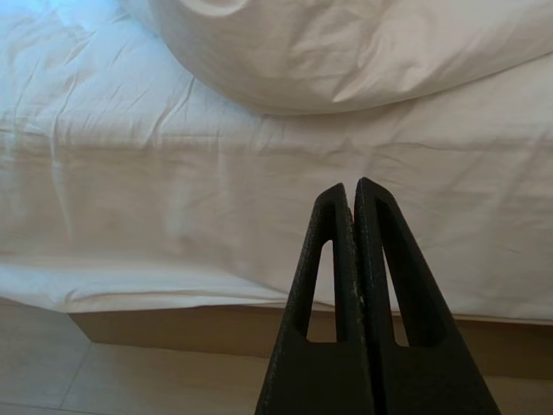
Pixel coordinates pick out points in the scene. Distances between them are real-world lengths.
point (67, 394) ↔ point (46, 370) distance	2.8 inches
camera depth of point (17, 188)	21.4 inches
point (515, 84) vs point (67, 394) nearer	Point (515, 84)
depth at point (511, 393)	29.2 inches
